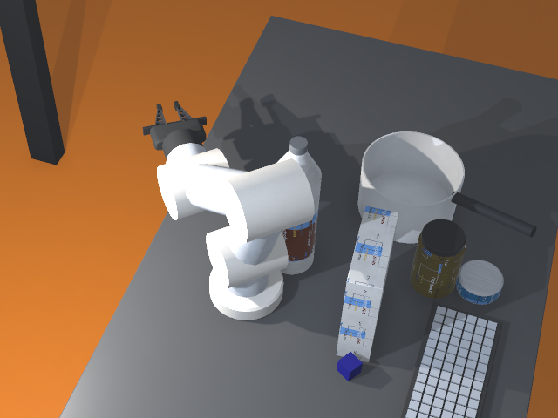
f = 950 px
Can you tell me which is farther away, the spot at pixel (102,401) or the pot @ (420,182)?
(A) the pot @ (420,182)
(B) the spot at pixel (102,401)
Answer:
A
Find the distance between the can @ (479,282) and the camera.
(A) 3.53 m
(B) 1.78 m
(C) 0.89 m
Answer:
B
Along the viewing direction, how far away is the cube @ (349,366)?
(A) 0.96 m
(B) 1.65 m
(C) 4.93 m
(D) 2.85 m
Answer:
B
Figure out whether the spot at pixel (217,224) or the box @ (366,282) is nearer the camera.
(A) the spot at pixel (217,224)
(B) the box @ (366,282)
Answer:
B
